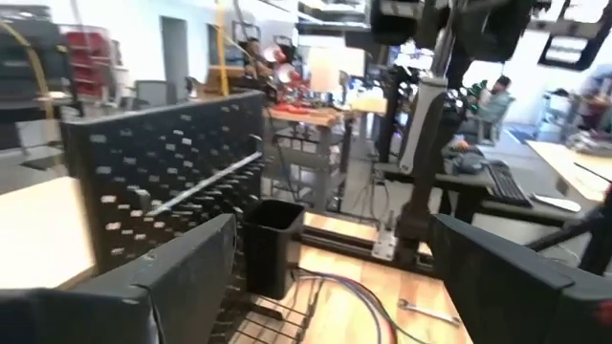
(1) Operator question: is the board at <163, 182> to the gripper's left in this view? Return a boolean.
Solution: True
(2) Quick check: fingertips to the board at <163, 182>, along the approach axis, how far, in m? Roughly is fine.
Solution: 0.19
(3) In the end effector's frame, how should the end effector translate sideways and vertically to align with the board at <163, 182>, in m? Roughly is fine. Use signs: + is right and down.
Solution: [-0.16, 0.06]
